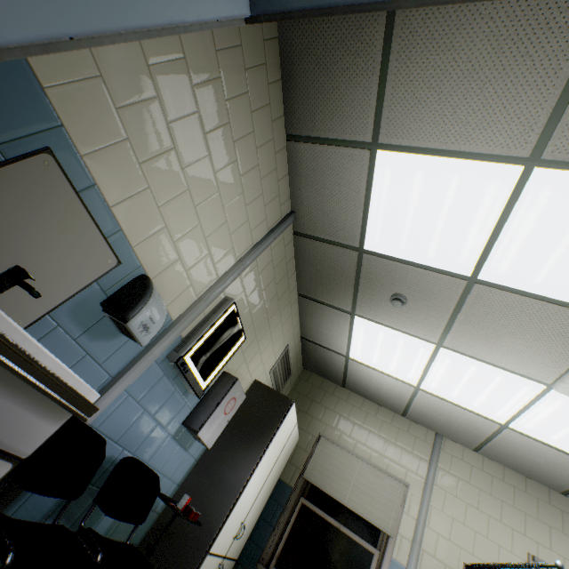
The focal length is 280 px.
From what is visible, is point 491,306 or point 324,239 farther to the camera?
point 324,239

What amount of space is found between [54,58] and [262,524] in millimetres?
4842

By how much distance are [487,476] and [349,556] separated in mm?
2139

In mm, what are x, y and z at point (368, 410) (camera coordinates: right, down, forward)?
(1376, 2061, 4660)

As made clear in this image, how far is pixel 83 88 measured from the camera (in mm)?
1185

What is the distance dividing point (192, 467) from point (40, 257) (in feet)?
8.61

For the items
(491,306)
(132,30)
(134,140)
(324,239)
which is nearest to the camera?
(132,30)

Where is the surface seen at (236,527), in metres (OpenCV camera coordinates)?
(-0.48, 2.43, 2.85)

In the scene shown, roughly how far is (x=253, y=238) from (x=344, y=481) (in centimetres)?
360

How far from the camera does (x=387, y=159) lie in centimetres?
221

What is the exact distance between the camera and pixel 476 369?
3.10m

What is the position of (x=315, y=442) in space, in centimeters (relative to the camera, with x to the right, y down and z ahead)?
(47, 242, 436)

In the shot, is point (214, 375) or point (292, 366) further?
point (292, 366)

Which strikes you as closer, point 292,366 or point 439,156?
point 439,156

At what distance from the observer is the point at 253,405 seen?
3271 mm

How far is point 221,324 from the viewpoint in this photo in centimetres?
241

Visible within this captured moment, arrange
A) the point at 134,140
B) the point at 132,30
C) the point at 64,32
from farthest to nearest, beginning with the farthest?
the point at 134,140
the point at 132,30
the point at 64,32

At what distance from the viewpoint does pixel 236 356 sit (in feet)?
9.88

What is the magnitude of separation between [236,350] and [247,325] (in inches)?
13.5

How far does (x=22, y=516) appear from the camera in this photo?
5.03 feet

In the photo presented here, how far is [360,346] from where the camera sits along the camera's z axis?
3930 mm

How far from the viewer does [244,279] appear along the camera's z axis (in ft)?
8.77

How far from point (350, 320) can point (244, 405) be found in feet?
5.50
